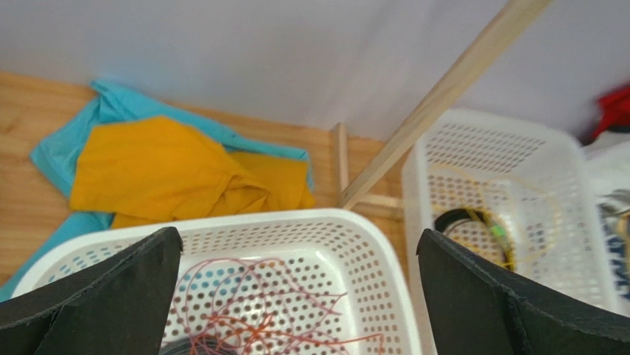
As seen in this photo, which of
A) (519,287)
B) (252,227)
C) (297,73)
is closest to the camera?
(519,287)

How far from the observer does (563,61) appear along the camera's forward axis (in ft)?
1.836

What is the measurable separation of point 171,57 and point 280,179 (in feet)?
0.665

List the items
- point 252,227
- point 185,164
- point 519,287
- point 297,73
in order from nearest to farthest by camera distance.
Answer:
point 519,287
point 252,227
point 185,164
point 297,73

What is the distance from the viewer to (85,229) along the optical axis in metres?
0.452

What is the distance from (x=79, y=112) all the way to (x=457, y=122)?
1.564 feet

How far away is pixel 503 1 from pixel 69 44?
0.505m

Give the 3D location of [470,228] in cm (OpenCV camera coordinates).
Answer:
(21.8, 7.2, 60.3)

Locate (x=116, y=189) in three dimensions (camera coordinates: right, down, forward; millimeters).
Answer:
(-219, 13, 460)

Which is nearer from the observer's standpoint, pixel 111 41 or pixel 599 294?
pixel 111 41

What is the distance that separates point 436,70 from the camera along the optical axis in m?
0.563

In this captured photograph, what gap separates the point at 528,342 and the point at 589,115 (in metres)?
0.699

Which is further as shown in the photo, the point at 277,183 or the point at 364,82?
the point at 364,82

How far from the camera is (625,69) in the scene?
0.576 metres

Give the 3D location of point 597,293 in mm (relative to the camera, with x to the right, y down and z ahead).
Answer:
(353, 145, 534)

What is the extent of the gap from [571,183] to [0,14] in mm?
730

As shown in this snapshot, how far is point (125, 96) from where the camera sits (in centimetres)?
53.7

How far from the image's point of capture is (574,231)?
22.45 inches

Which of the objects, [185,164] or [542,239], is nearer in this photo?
[185,164]

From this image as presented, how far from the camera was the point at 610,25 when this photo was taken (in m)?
0.514

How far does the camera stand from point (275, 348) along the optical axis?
0.450m

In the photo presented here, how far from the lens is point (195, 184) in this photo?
1.531ft

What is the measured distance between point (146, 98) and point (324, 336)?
0.375m
